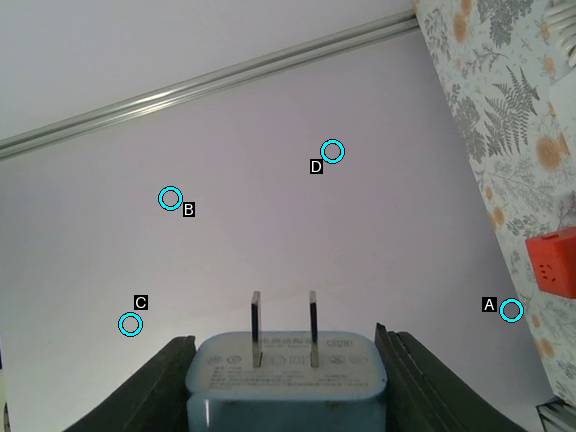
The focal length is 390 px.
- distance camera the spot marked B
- 76.0 cm.
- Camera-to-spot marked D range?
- 74.0 cm.
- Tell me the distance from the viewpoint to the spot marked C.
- 73.2 cm.
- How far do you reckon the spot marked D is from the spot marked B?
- 32.9 cm.
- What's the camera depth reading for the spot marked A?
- 66.1 cm.
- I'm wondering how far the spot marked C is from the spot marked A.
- 69.0 cm.
